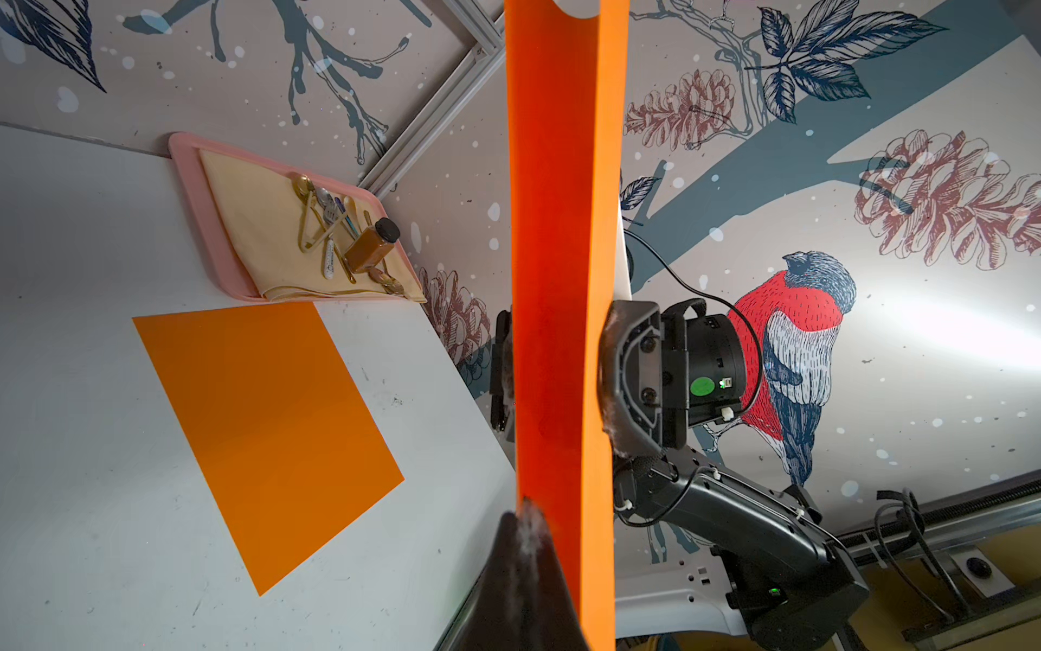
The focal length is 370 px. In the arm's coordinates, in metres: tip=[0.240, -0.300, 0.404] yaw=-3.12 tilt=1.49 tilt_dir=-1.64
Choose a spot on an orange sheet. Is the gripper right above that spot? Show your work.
Orange sheet: pixel (298, 466)
Going straight down, the gripper lands: below the image
Error right in the image ≈ 0.038 m
Error up in the image ≈ 0.218 m
Image right, in the arm's axes = (cos(yaw), sin(yaw)) = (cos(-3.12), sin(-3.12)) = (-1.000, -0.022)
Image up, in the arm's axes = (-sin(yaw), cos(yaw)) = (0.022, -1.000)
Move = error right × image right + error up × image up = 0.038 × (-1.000, -0.022) + 0.218 × (0.022, -1.000) = (-0.033, -0.219) m
Goal = tip + move = (0.240, -0.300) + (-0.033, -0.219) = (0.207, -0.519) m
Distance to move = √((-0.033)² + (-0.219)²) = 0.221 m
Lined up (within 0.02 m)? 0.221 ≥ 0.02, so no
